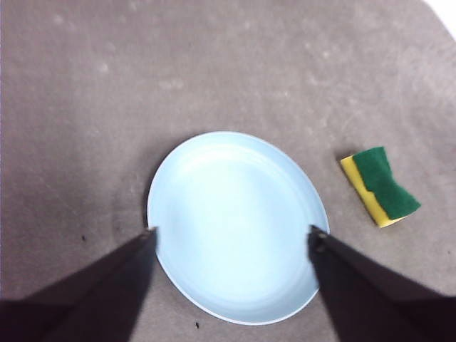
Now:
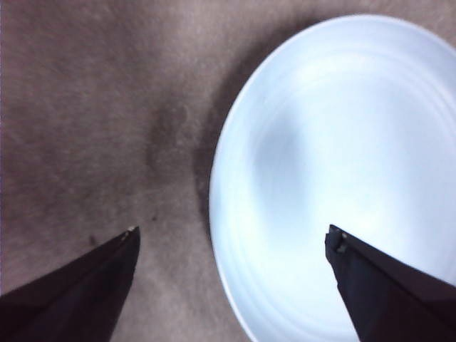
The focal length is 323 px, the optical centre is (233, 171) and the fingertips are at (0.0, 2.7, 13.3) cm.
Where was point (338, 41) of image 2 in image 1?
[215, 143]
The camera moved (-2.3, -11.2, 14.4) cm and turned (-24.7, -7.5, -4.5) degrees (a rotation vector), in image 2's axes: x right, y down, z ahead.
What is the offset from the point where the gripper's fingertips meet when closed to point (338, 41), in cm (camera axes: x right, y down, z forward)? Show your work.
Match in image 1: (215, 143)
Lens distortion: small
With the camera's turn undone = (215, 143) rotated by (24.7, 7.5, 4.5) degrees = (267, -13)
Parallax in x = 267 - 338 = -71 px
Pixels from centre = 267 - 233 = 34 px
Depth = (focal length · move right - pixels from centre · move ahead) / parallax = (323 · (-2.3) - 34 · 14.4) / (-71) = (-742.9 - 489.6) / (-71) = -1232.5 / (-71) = 17.4 cm
Right of the camera = (x - centre x) · depth / focal length = (338 - 233) · 17.4 / 323 = 5.7 cm
Down from the camera = (y - centre y) · depth / focal length = (41 - 171) · 17.4 / 323 = -7.0 cm
From the fingertips = (right, down, depth) - fingertips = (5.7, -7.0, 17.4) - (0.0, 2.7, 13.3) = (5.7, -9.7, 4.1) cm
Would the fingertips close on that exact spot? no
